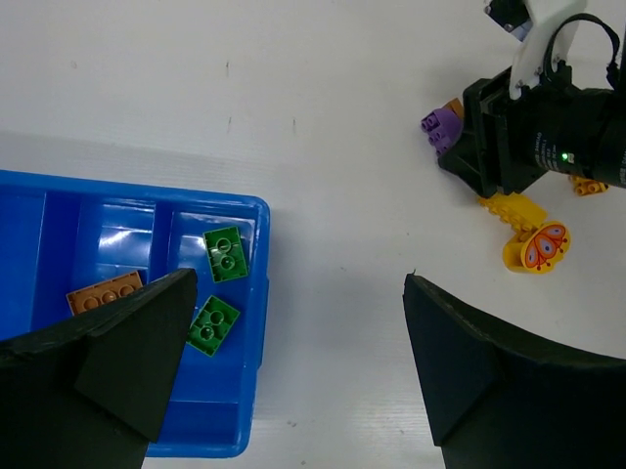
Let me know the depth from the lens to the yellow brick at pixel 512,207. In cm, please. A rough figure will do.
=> Estimated at 39 centimeters.
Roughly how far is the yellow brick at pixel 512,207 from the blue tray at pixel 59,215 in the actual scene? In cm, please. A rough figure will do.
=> I'd say 42 centimeters.
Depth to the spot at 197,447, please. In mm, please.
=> The depth is 281 millimeters.
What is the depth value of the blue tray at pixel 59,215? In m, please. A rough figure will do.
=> About 0.31 meters from the camera.
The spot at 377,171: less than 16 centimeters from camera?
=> no
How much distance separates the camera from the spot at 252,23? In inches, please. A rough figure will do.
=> Roughly 15 inches from the viewpoint.
